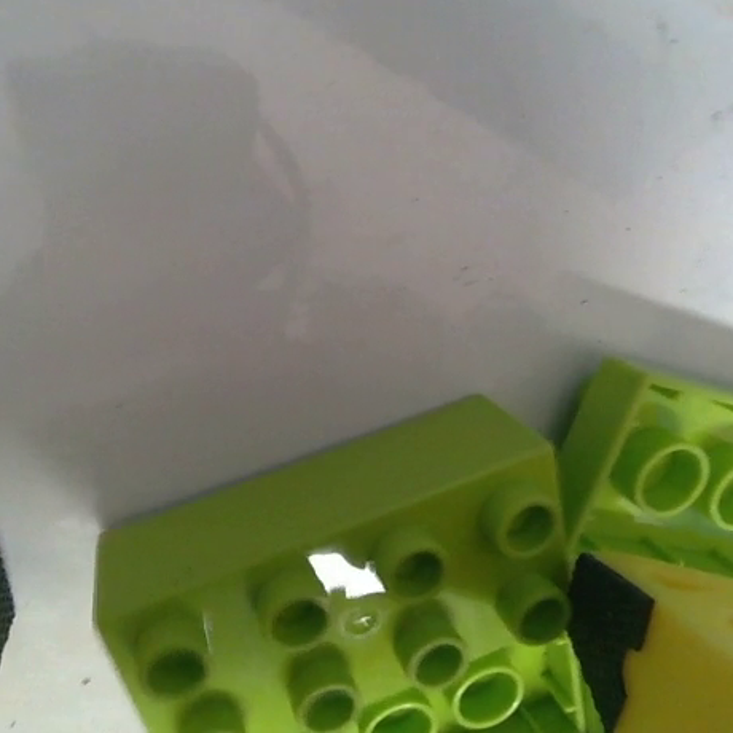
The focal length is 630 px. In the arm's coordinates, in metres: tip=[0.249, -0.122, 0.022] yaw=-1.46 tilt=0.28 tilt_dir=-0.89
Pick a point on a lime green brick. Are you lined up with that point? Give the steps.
Lime green brick: pixel (338, 591)
Where the gripper would land: (285, 582)
Offset right in the picture ≈ 0.005 m
Offset up in the picture ≈ 0.006 m
Picture right, in the arm's axes = (cos(yaw), sin(yaw)) = (cos(-1.46), sin(-1.46)) = (0.111, -0.994)
Picture up, in the arm's axes = (-sin(yaw), cos(yaw)) = (0.994, 0.111)
Move = offset right × picture right + offset up × picture up = 0.005 × (0.111, -0.994) + 0.006 × (0.994, 0.111) = (0.007, -0.004) m
New position = tip + move = (0.249, -0.122) + (0.007, -0.004) = (0.256, -0.126) m
Distance to move = √(0.007² + (-0.004)²) = 0.008 m
Lined up (within 0.02 m)? 0.008 < 0.02, so yes
